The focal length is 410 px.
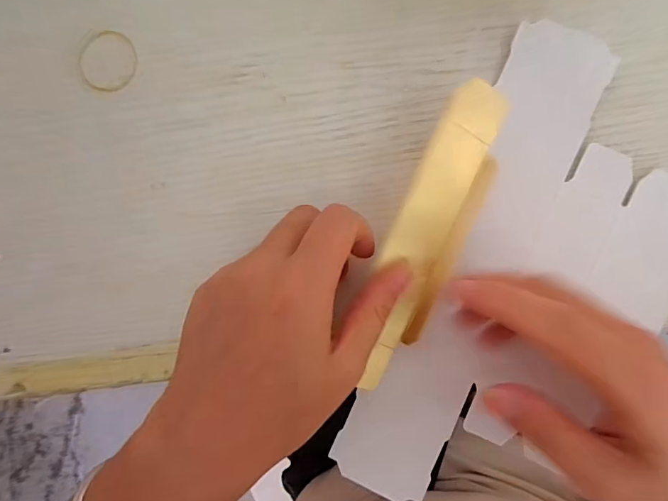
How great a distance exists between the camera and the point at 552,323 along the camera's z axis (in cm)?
13.5

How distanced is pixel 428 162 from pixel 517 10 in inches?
3.88

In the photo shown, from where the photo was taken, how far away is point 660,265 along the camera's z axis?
18.3 centimetres

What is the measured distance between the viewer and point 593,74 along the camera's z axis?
0.19 metres

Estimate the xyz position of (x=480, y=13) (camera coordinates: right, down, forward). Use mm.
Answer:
(78, -125, 208)

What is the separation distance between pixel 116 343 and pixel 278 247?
14.4cm

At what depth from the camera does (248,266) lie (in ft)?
0.55

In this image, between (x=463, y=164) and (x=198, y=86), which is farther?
(x=198, y=86)

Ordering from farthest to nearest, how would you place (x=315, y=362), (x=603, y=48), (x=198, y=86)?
1. (x=198, y=86)
2. (x=603, y=48)
3. (x=315, y=362)

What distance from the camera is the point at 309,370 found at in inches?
6.19

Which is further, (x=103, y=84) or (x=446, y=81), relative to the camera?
(x=103, y=84)

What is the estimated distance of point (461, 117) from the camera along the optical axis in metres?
0.19

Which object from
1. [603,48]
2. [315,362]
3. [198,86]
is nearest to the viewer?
[315,362]

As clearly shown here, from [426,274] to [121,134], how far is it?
0.19 m

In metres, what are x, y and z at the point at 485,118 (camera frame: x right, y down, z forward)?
(0.074, -0.064, 0.193)

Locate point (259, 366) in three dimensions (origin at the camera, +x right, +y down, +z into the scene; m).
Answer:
(-0.026, 0.042, 0.156)

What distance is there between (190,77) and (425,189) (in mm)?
150

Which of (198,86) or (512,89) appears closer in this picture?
(512,89)

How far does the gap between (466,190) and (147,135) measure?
179 mm

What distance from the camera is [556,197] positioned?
0.648 feet

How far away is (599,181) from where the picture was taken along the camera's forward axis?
0.19 meters

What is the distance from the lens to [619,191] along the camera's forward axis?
0.19 m

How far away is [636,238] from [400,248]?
0.12 metres
